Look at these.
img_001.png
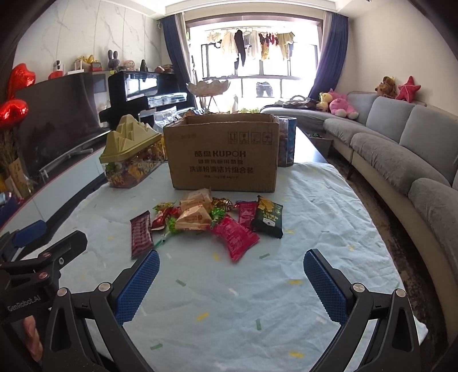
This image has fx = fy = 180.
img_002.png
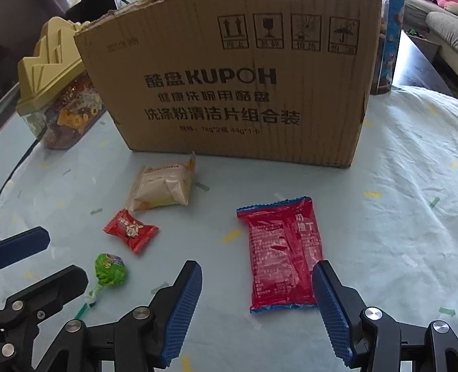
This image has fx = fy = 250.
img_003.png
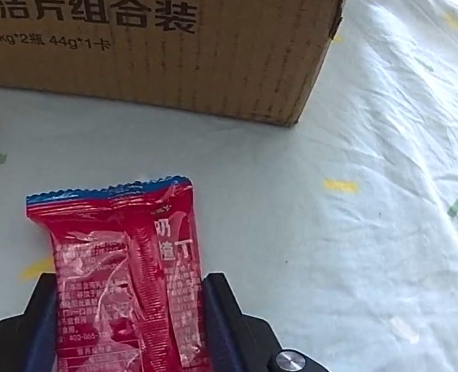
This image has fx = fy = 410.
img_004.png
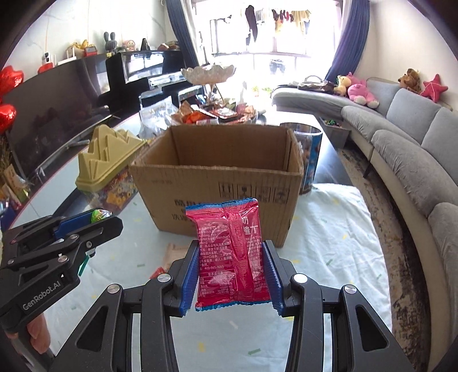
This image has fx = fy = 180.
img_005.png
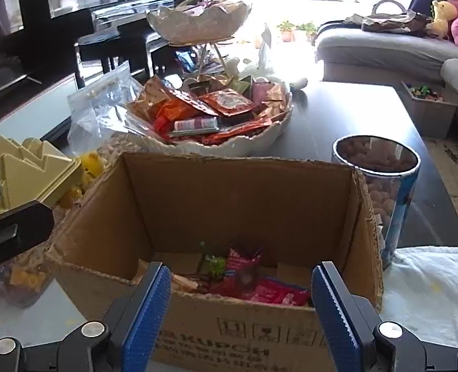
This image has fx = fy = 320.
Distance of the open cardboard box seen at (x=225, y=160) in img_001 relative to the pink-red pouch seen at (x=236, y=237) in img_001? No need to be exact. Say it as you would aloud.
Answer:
seventeen centimetres
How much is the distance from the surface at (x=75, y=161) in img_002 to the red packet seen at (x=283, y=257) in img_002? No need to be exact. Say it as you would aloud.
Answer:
twenty-nine centimetres
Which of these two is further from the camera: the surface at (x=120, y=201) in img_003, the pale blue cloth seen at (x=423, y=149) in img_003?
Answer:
the pale blue cloth seen at (x=423, y=149) in img_003
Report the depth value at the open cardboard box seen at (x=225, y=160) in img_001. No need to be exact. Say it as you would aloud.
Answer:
thirty-four centimetres
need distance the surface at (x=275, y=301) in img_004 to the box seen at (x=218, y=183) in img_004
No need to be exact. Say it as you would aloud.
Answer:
fifteen centimetres
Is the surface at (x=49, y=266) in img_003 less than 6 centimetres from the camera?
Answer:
no
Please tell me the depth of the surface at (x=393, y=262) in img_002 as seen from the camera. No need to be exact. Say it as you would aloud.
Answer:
fourteen centimetres
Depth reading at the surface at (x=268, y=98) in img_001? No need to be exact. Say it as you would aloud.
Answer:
three hundred seventy-six centimetres
